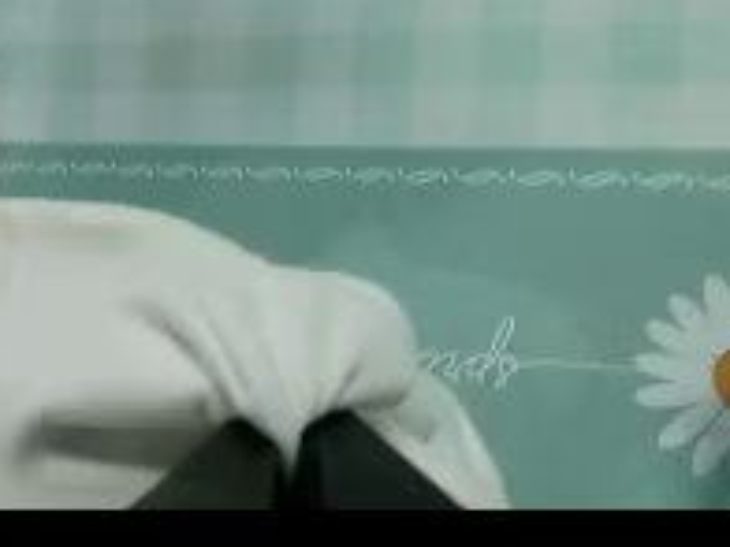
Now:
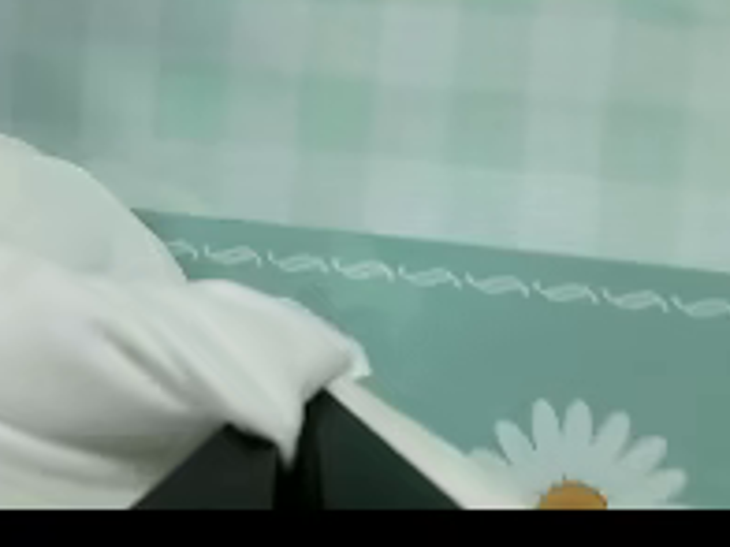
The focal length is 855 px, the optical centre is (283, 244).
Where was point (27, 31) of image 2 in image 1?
[255, 6]
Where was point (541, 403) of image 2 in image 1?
[715, 284]
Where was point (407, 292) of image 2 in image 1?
[579, 191]
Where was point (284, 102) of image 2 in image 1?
[464, 40]
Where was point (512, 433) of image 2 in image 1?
[686, 312]
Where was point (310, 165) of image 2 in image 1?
[488, 90]
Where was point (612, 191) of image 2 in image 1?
out of view
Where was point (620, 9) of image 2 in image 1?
out of view
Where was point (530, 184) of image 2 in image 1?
[691, 87]
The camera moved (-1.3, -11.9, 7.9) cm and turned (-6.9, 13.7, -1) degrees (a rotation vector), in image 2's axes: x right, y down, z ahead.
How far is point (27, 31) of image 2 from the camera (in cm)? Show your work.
In image 1: (255, 6)
Lens distortion: small
With the camera's turn undone = (255, 6) rotated by (6.9, -13.7, 1) degrees = (44, -124)
Shift in y = -124 - 31 = -155 px
Pixels from centre = -124 - 244 = -368 px
Depth = (focal length * move down - pixels from centre * move ahead) / shift = (855 * (-11.9) - (-368) * 7.9) / (-155) = (-10174.5 - (-2907.2)) / (-155) = -7267.3 / (-155) = 46.9 cm
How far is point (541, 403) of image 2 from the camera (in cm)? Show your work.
In image 1: (715, 284)
Lens distortion: small
With the camera's turn undone = (715, 284) rotated by (6.9, -13.7, 1) degrees = (482, 187)
Shift in y = 187 - 403 = -216 px
Pixels from centre = 187 - 244 = -57 px
Depth = (focal length * move down - pixels from centre * move ahead) / shift = (855 * (-11.9) - (-57) * 7.9) / (-216) = (-10174.5 - (-450.3)) / (-216) = -9724.2 / (-216) = 45.0 cm
